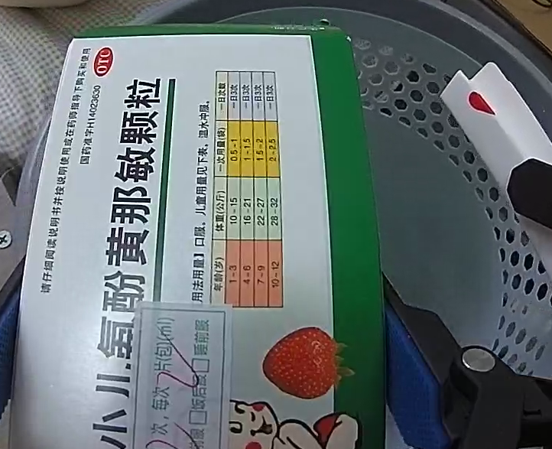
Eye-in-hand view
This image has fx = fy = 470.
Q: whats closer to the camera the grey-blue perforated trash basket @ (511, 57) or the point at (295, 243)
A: the point at (295, 243)
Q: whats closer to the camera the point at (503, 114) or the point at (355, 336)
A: the point at (355, 336)
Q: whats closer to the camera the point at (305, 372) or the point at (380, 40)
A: the point at (305, 372)
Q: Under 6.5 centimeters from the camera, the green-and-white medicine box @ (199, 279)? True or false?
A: false
